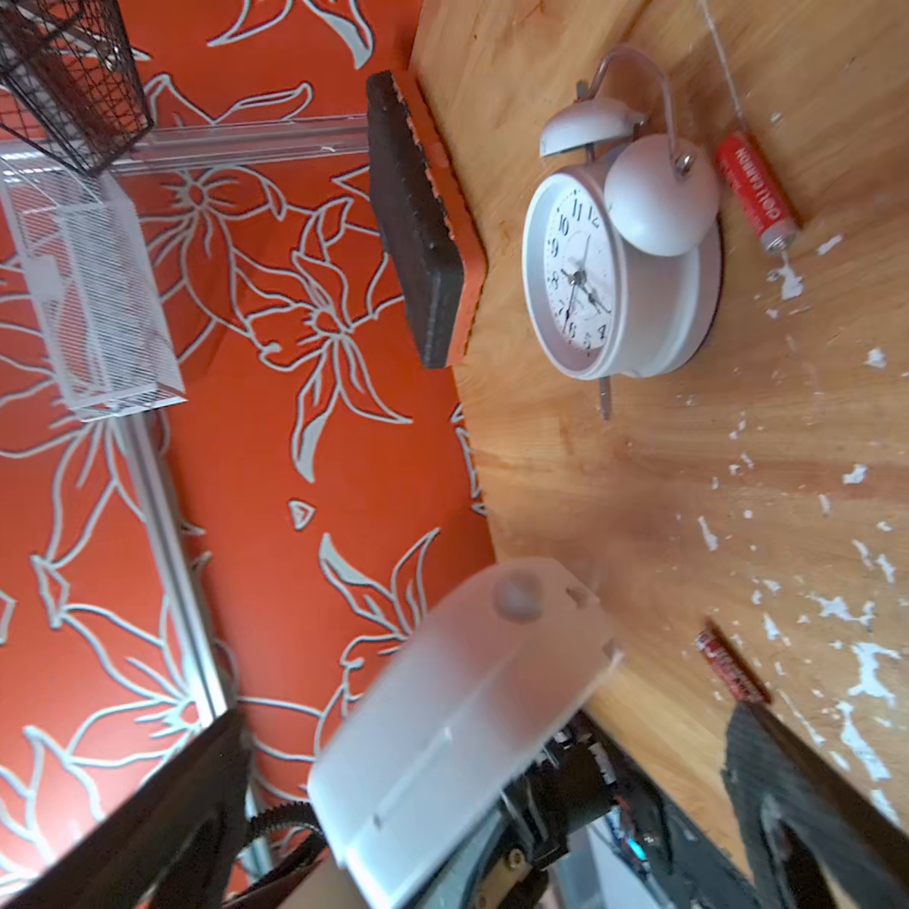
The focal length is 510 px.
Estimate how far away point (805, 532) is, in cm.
23.2
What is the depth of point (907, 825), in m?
0.22
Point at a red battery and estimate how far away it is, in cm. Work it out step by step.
Location: (740, 162)
Edges: (728, 138), (788, 246)
Size in the image = √((788 − 728)² + (246 − 138)²) = 124 px
Actual size ≈ 4.9 cm
Depth = focal length × actual size ÷ size in the image = 510 × 4.9 ÷ 124 = 20.2 cm
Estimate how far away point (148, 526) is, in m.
0.66
